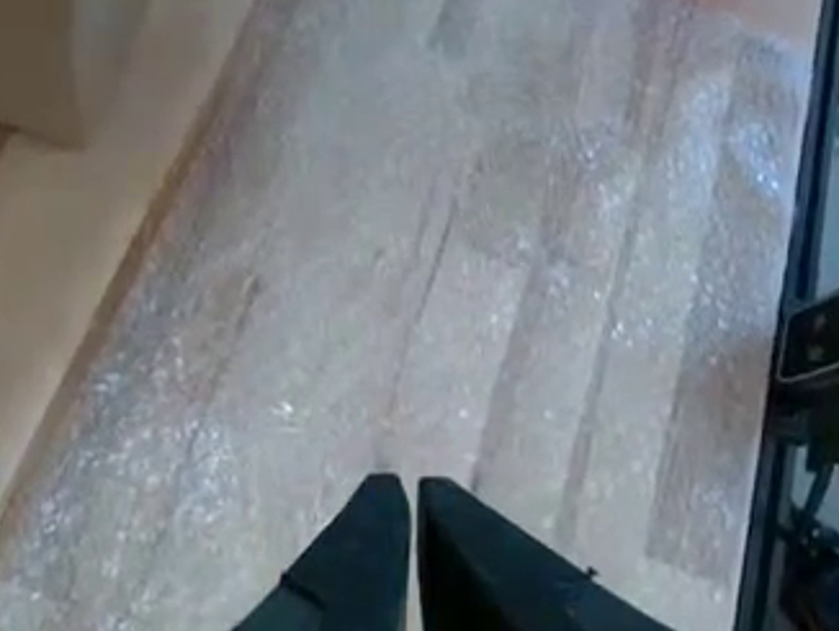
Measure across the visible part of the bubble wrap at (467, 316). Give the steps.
Real span ~ 31.6 cm
Opposite edges: (144, 270), (768, 359)
Span in pixels = sqrt((768 - 144)**2 + (359 - 270)**2) = 630 px
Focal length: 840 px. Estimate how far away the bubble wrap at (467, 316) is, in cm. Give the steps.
Distance = focal length * real span / span in pixels = 840 * 31.6 / 630 = 42.1 cm
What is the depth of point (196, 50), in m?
0.408
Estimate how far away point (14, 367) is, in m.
0.341
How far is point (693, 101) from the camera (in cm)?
47.5
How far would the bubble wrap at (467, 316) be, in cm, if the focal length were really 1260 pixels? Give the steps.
Distance = focal length * real span / span in pixels = 1260 * 31.6 / 630 = 63.2 cm
